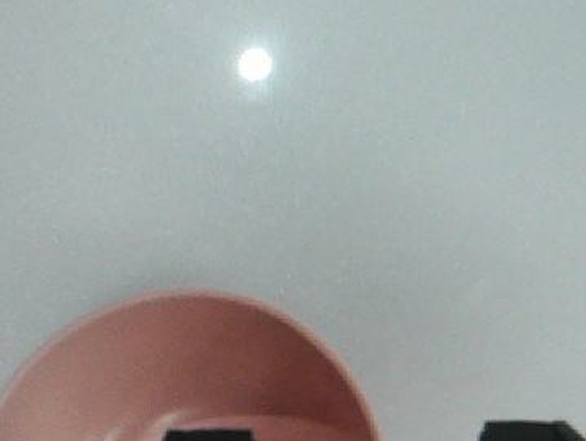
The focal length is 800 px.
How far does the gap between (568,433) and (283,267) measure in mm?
227

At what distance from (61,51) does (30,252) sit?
0.303 feet

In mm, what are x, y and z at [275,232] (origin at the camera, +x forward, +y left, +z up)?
(329, 7, -5)

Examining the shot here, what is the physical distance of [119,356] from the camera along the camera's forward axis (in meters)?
0.273

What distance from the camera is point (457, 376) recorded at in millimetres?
307

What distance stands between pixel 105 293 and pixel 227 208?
59 mm

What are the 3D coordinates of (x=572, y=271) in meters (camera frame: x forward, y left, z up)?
(0.317, -0.112, -0.021)

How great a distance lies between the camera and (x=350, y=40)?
1.175 ft

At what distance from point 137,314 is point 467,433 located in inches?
5.21

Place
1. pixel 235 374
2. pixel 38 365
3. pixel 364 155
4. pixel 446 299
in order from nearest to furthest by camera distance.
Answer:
pixel 38 365 < pixel 235 374 < pixel 446 299 < pixel 364 155

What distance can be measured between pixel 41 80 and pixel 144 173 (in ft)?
0.213

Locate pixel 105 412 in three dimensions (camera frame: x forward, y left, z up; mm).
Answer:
(291, 67, -69)

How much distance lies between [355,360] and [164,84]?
0.145 meters

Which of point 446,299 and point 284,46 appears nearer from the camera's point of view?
point 446,299

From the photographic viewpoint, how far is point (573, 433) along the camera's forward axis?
10.1cm

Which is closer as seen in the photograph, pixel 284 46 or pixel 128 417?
pixel 128 417

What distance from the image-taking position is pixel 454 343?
311mm

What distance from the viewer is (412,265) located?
0.322 m

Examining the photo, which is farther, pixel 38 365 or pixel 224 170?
pixel 224 170

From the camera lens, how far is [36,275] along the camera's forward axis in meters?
0.329

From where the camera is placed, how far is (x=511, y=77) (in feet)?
1.138

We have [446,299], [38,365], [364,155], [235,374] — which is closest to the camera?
[38,365]

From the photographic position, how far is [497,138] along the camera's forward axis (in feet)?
1.110
